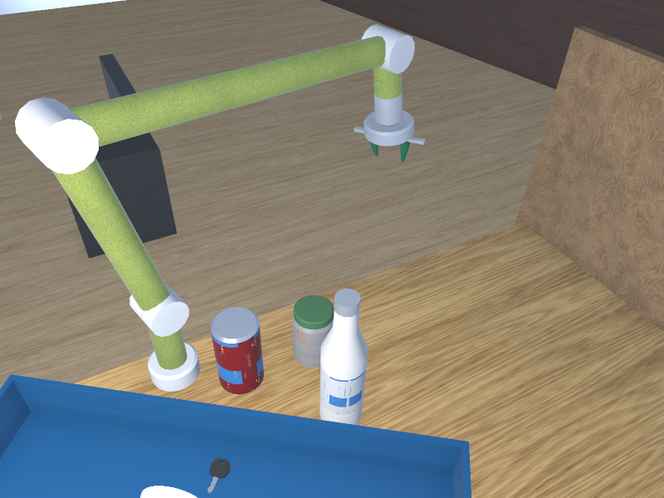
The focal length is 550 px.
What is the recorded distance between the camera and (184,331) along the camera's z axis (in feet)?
5.83

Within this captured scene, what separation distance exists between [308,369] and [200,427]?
0.605ft

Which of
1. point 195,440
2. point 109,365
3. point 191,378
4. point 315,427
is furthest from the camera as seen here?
point 109,365

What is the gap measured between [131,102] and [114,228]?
13.8 centimetres

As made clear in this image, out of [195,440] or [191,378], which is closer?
[195,440]

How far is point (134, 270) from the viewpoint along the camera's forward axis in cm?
64.8

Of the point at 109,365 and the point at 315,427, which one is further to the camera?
the point at 109,365

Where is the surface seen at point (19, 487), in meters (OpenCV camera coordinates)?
(-0.390, 0.298, 0.684)

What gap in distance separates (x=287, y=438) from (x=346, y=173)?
1918 mm

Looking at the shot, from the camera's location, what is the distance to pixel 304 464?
0.72 metres

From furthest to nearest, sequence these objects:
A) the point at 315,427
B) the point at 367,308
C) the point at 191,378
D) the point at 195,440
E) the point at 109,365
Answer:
the point at 109,365 > the point at 367,308 > the point at 191,378 > the point at 195,440 > the point at 315,427

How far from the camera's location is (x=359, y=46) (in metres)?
0.75

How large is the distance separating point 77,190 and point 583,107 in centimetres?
79.6

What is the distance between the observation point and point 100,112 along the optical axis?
0.53 m

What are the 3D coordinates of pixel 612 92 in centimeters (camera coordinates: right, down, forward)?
(44.5, -24.8, 86.8)

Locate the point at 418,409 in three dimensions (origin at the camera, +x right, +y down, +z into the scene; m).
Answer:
(0.125, 0.231, 0.787)

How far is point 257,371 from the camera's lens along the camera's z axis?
78.4 cm

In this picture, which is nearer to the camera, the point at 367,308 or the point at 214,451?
the point at 214,451

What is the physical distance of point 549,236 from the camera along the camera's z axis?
1.08 m

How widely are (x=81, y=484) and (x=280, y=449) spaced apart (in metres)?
0.25

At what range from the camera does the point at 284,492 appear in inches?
27.06

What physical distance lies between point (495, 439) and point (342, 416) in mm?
216

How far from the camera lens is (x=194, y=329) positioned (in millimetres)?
1787
